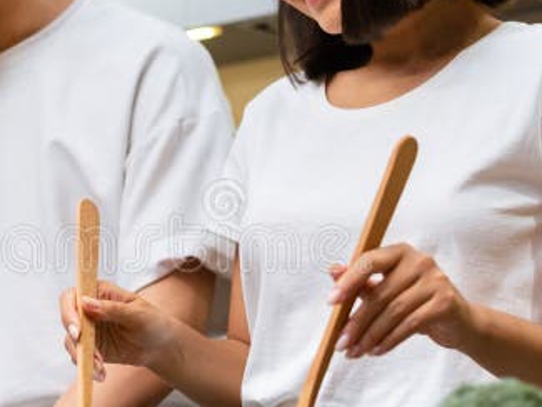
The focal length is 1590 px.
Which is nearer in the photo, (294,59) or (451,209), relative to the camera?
(451,209)

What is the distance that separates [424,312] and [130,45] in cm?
88

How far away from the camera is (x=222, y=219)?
64.7 inches

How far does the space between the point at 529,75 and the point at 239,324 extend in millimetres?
391

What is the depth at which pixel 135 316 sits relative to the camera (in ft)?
4.53

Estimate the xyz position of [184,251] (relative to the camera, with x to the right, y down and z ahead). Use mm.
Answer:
(-92, 50, 1689)

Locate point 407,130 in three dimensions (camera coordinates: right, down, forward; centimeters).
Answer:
(12, -7, 145)

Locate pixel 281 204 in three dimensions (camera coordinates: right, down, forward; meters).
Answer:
(0.01, 0.00, 1.48)

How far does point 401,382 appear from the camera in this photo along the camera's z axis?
1.37m

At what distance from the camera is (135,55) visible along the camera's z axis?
1848 millimetres

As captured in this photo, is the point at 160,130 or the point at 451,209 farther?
the point at 160,130

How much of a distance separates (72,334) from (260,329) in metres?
0.23

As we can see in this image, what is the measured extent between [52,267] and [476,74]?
0.59 meters

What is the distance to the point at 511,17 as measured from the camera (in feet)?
9.72

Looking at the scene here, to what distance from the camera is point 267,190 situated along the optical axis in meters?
1.51

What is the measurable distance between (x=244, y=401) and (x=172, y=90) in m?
0.48

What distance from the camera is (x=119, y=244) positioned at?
179cm

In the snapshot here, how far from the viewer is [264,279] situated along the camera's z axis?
1.47 meters

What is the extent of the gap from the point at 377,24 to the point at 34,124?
573mm

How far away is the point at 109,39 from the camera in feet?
6.18

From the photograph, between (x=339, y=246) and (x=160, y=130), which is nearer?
(x=339, y=246)
